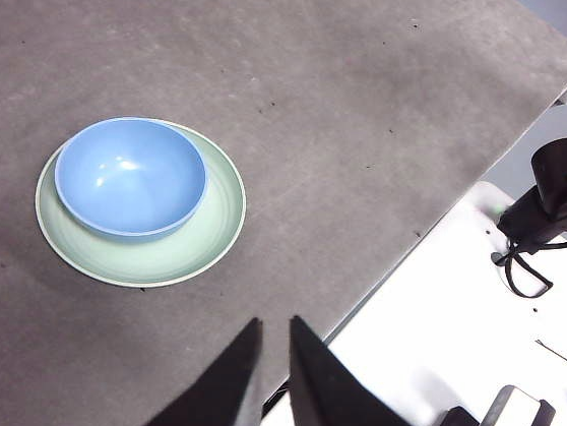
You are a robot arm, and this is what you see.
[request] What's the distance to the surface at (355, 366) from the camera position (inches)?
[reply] Depth: 17.6 in.
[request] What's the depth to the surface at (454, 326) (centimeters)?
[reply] I'd estimate 49.8 cm.
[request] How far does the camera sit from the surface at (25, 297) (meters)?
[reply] It's 0.408 m away.
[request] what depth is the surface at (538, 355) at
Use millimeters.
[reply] Close to 504 mm.
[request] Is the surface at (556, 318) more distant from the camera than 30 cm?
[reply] Yes.
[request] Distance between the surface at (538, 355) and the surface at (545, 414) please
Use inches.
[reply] Roughly 7.1 in in a straight line.
